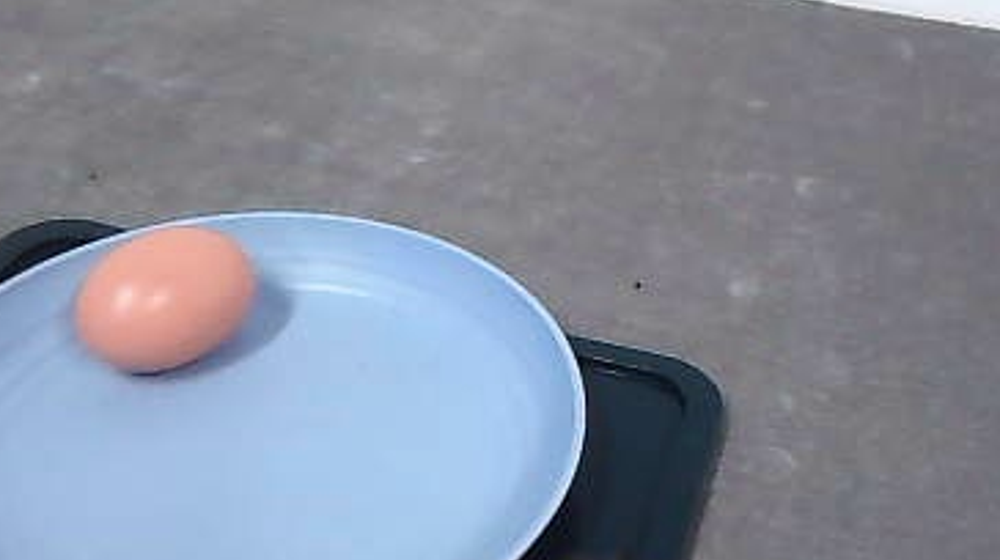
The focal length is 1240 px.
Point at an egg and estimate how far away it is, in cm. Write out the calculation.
Location: (166, 297)
Edges: (84, 339), (246, 258)
Span in pixels = √((246 − 84)² + (339 − 258)²) = 181 px
True span ≈ 5.5 cm
Depth = focal length × true span ÷ span in pixels = 1240 × 5.5 ÷ 181 = 37.7 cm
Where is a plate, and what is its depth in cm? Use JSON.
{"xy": [251, 517], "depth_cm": 36.1}
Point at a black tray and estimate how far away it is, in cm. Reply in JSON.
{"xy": [635, 500], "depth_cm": 38.3}
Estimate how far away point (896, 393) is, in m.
0.438
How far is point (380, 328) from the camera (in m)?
0.426
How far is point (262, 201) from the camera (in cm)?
50.2
